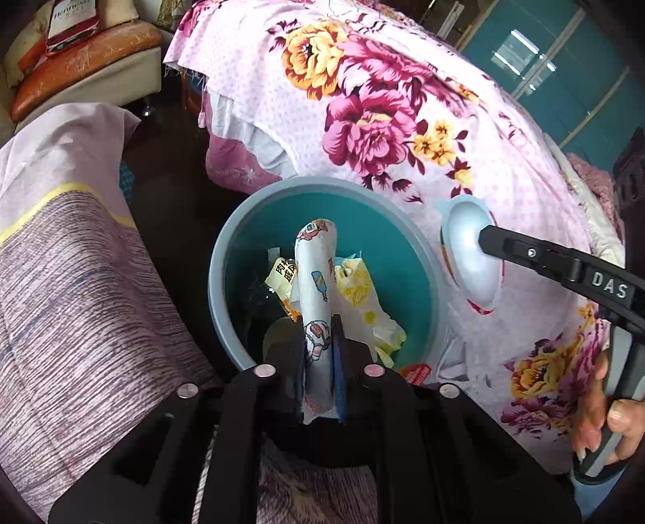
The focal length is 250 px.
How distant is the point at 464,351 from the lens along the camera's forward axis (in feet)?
0.94

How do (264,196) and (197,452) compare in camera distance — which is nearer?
(197,452)

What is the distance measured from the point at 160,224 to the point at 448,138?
813 millimetres

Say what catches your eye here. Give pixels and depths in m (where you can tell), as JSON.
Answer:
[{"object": "striped purple cloth", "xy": [73, 282]}, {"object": "pink floral bedspread", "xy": [383, 113], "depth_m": 0.218}, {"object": "teal trash bin", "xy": [419, 258], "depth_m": 0.267}]

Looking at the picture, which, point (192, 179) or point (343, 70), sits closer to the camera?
point (343, 70)

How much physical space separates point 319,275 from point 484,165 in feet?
0.69

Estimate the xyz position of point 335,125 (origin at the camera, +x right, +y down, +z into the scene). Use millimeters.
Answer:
(23, -161, 259)

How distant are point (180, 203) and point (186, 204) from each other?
26mm

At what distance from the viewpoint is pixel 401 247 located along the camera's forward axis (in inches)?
11.21

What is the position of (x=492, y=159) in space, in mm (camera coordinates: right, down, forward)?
(177, -103, 187)

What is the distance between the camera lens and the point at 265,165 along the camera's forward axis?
0.42m

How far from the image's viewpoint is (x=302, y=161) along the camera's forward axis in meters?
0.32

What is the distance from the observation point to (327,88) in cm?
24.4

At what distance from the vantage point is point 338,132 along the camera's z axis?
26.3 cm

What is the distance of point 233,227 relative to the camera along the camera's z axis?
0.20 meters

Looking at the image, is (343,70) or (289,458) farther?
(343,70)

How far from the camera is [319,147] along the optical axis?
0.29 meters

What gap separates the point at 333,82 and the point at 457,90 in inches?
6.13
